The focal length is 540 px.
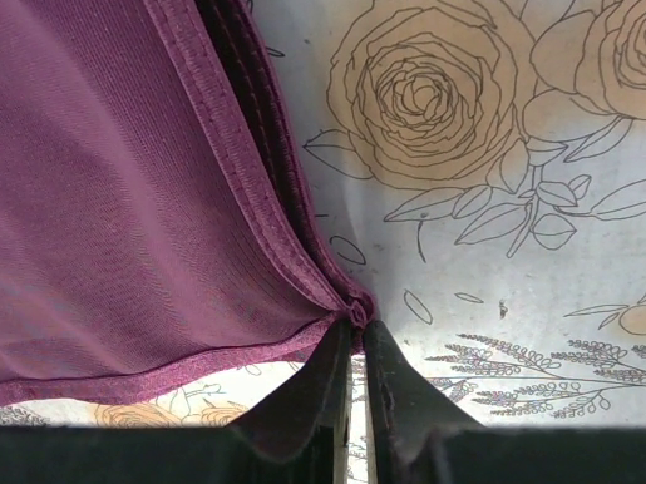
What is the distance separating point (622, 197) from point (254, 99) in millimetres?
78

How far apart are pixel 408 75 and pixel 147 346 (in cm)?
10.9

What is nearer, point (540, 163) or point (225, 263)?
point (540, 163)

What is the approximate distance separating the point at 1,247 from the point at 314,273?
83 millimetres

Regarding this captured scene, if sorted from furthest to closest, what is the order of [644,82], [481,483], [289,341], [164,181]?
[289,341]
[164,181]
[644,82]
[481,483]

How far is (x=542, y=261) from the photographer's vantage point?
123 mm

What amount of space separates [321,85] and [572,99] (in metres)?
0.048

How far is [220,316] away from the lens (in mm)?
147

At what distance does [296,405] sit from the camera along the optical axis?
88 mm

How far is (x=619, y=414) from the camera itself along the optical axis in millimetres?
149

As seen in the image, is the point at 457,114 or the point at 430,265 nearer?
the point at 457,114

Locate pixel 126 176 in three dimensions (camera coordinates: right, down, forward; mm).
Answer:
(-44, -15, 126)

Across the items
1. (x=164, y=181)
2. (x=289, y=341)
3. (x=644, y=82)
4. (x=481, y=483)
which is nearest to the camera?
(x=481, y=483)

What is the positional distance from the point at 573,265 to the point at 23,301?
0.148 metres

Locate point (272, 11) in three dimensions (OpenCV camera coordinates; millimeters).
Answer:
(-9, -42, 103)

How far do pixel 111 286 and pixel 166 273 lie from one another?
0.018m

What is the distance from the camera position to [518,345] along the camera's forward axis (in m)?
0.141

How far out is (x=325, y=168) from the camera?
4.77 inches

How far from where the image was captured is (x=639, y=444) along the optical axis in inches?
1.24

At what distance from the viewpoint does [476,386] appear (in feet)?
0.507

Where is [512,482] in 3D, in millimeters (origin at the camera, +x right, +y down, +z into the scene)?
(11, 14, 31)

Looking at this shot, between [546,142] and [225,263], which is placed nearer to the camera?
[546,142]

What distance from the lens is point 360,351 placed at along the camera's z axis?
136 mm
